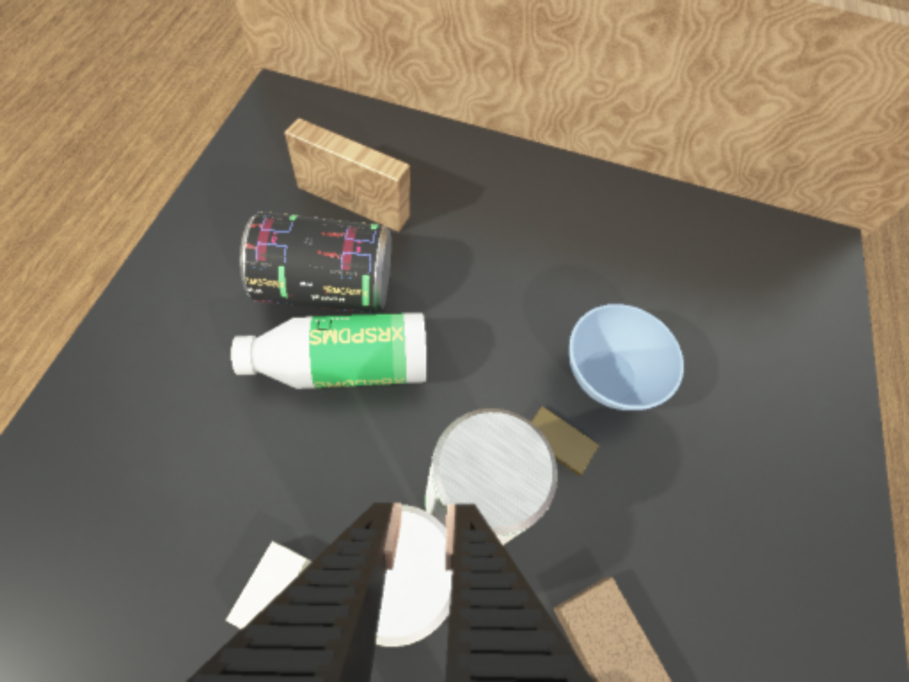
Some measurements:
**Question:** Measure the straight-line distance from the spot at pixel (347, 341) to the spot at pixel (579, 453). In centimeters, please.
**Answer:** ~20 cm

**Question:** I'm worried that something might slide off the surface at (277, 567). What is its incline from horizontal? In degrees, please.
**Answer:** ~0 deg

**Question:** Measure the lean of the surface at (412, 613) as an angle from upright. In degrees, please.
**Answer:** ~90 deg

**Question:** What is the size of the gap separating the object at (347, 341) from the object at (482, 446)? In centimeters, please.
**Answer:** ~6 cm

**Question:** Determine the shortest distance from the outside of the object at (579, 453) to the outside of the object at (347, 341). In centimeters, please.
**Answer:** ~9 cm

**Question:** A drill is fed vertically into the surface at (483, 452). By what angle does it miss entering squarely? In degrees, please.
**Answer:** ~0 deg

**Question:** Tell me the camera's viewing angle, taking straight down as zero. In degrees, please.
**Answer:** ~27 deg

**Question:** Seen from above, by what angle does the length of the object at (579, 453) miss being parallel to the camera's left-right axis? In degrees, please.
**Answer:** ~36 deg

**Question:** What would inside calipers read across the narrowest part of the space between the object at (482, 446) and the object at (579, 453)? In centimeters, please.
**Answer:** ~3 cm

